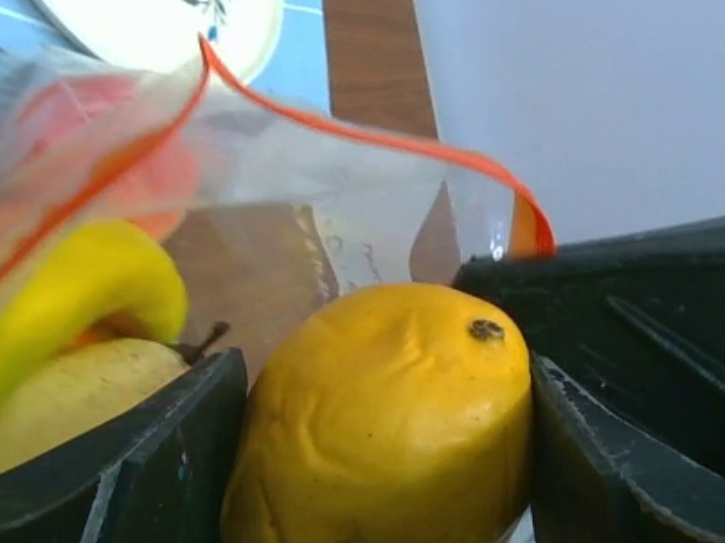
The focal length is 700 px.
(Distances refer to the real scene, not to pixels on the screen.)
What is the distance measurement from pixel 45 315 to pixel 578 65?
22.68 inches

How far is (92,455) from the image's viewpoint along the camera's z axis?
3.70 inches

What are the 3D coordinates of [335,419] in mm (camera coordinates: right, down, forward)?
(-4, 23, 111)

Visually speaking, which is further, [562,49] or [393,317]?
[562,49]

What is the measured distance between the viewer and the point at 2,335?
8.25 inches

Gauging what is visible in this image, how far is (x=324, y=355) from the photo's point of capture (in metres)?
0.121

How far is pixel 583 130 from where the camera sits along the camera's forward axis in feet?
2.178

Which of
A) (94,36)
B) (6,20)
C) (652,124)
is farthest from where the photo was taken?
(652,124)

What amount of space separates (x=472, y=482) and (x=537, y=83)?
63.5cm

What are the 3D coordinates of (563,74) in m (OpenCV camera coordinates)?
(0.197, -0.193, 0.668)

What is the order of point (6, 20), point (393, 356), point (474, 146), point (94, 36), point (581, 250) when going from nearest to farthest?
point (393, 356) → point (581, 250) → point (6, 20) → point (94, 36) → point (474, 146)

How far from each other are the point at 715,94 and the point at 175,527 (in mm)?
622

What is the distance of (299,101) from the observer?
0.511 meters

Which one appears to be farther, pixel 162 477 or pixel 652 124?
pixel 652 124

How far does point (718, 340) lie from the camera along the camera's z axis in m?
0.145

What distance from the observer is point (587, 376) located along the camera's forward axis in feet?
0.513

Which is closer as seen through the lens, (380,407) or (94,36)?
(380,407)

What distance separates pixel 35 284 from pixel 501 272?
141 mm

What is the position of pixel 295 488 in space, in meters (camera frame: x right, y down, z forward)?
(-0.010, 0.033, 0.110)

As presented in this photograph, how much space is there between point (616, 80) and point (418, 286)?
584mm

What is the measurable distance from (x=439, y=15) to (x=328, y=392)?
2.267 feet

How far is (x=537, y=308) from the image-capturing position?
156 millimetres

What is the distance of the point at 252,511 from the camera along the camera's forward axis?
11.4 cm
